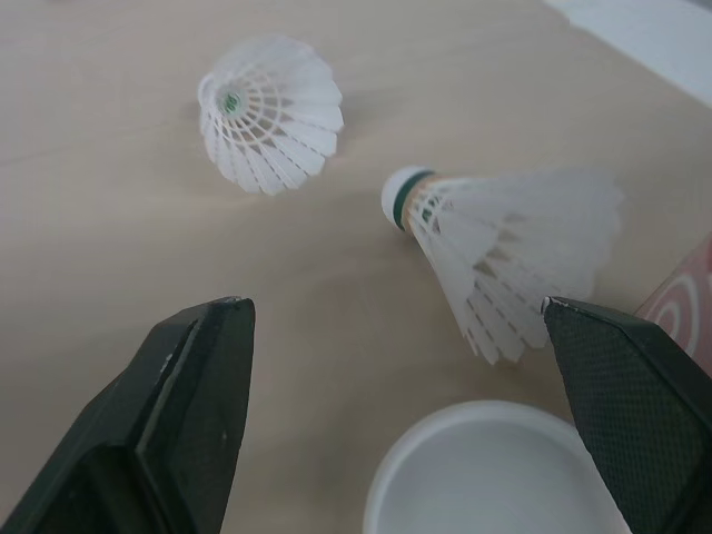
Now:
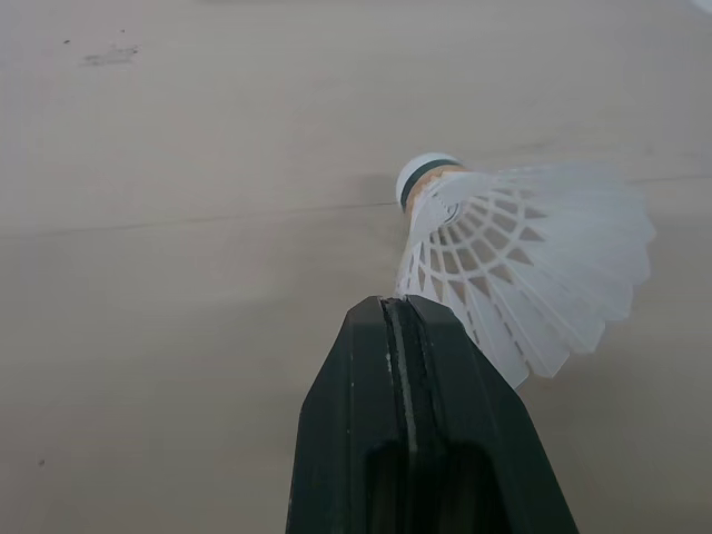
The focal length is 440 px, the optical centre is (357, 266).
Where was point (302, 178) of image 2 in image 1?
[136, 113]
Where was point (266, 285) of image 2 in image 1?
[110, 175]
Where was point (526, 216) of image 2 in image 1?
[280, 103]
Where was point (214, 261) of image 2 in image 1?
[74, 170]
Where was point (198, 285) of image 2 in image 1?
[63, 184]
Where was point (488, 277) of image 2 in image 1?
[260, 145]
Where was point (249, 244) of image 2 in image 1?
[98, 156]
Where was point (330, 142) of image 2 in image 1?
[158, 87]
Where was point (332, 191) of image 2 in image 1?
[157, 117]
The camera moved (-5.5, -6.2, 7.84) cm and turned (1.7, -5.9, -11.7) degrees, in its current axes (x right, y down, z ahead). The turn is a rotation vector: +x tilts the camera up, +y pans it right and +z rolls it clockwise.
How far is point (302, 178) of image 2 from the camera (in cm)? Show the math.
Same point in image 1: (136, 113)
Lens distortion: small
With the camera's turn undone = (136, 113) rotated by (-1.7, 5.9, 11.7) degrees = (224, 98)
Disparity in y = 98 - 178 = -80 px
Pixels from centre = 98 - 266 = -168 px
Depth = (focal length × move down - pixels from centre × move ahead) / disparity = (440 × (-6.2) - (-168) × 7.84) / (-80) = (-2728 - (-1317.12)) / (-80) = -1410.88 / (-80) = 17.6 cm
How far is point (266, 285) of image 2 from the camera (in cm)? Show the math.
Same point in image 1: (110, 175)
Lens distortion: small
With the camera's turn undone = (110, 175) rotated by (-1.7, 5.9, 11.7) degrees = (188, 151)
Disparity in y = 151 - 285 = -134 px
Pixels from centre = 151 - 266 = -115 px
Depth = (focal length × move down - pixels from centre × move ahead) / disparity = (440 × (-6.2) - (-115) × 7.84) / (-134) = (-2728 - (-901.6)) / (-134) = -1826.4 / (-134) = 13.6 cm
